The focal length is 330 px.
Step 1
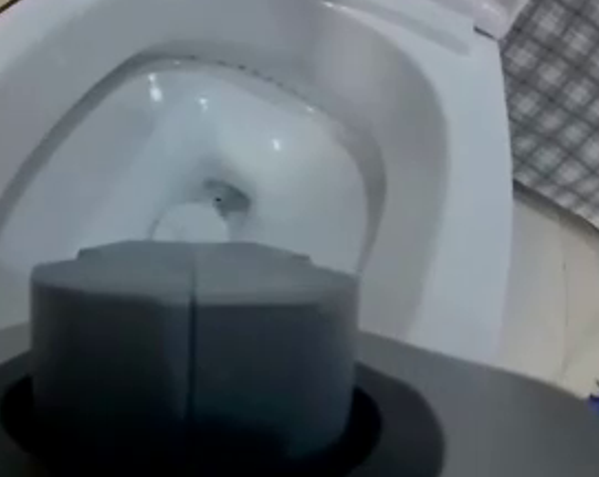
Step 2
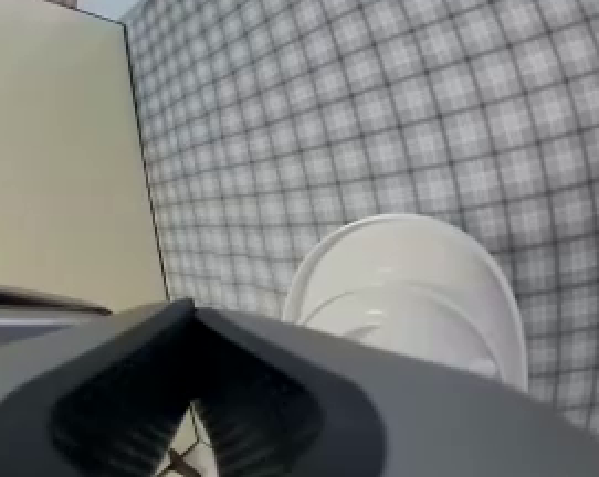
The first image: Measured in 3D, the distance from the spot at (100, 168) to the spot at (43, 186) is 0.066 m.
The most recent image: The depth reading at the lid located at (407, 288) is 0.454 m.
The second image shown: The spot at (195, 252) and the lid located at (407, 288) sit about 0.755 m from each other.
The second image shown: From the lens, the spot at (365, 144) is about 0.652 m away.
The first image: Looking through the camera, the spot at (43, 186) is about 0.230 m away.
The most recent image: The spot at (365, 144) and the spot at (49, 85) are 0.935 m apart.
